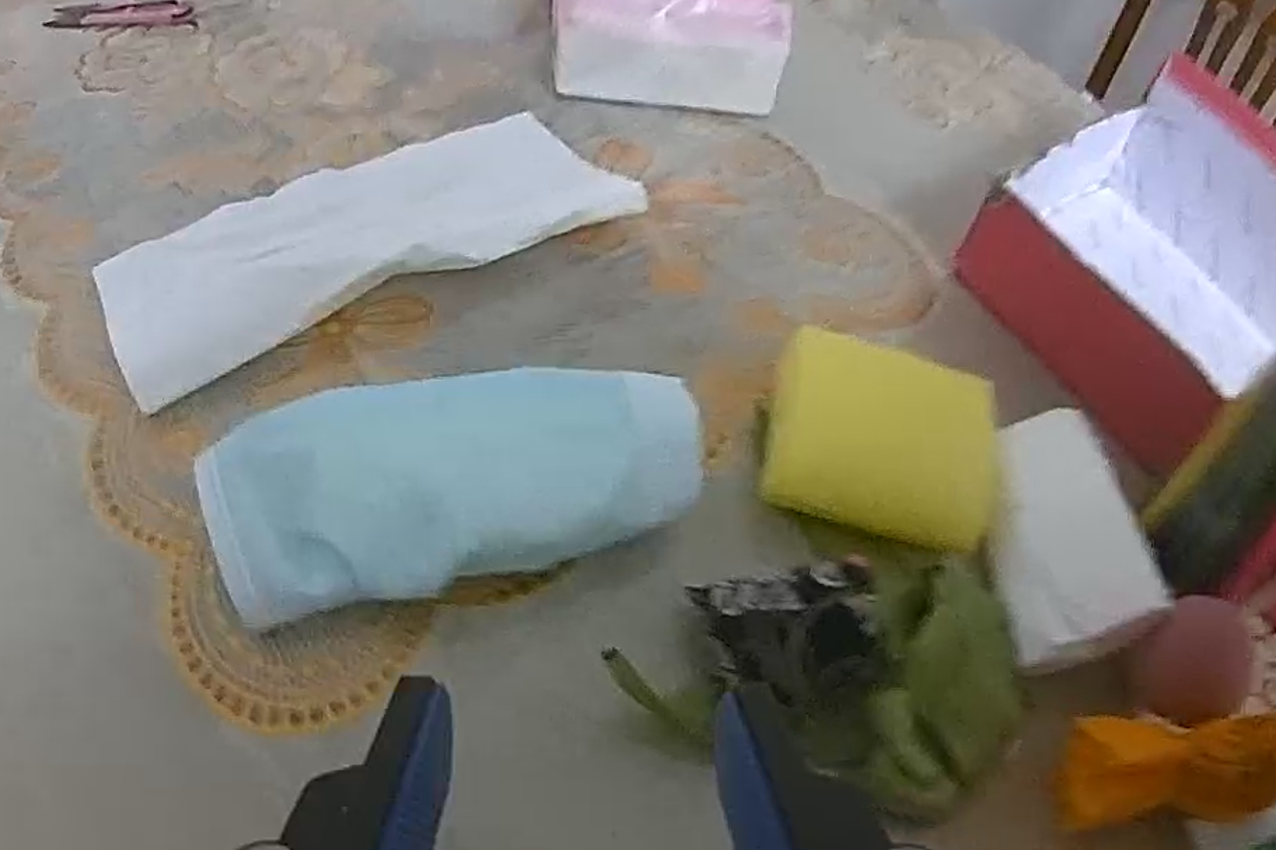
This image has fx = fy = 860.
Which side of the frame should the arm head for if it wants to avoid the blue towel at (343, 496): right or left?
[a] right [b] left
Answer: a
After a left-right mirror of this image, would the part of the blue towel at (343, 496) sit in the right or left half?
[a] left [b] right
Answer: b
